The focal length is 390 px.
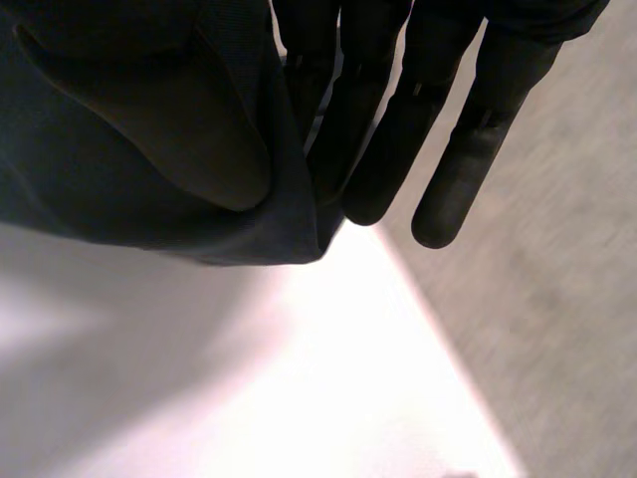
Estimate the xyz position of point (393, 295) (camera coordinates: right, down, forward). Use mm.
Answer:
(114, 87, 573)

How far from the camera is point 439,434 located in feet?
1.49

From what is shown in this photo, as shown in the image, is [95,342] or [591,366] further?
[591,366]

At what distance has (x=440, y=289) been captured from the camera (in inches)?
23.66

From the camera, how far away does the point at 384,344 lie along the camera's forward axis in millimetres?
468

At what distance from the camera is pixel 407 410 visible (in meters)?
0.43

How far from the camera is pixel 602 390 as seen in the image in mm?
508

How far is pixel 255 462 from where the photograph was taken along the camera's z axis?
248 millimetres

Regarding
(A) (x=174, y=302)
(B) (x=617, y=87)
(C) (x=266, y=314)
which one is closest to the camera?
(A) (x=174, y=302)

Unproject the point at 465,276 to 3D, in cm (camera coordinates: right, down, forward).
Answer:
(22.3, 6.0, 58.2)

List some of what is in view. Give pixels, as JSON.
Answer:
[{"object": "cloth", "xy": [108, 205]}]

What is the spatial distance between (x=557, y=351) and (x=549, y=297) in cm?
7.4

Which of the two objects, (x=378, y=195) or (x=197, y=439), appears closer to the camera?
(x=378, y=195)

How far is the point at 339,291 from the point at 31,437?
1.058 ft

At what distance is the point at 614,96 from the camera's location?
48.1 cm

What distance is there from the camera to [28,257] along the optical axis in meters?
0.21

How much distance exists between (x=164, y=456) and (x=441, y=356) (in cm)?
48.1

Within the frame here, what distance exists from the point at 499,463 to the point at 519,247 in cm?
30.7
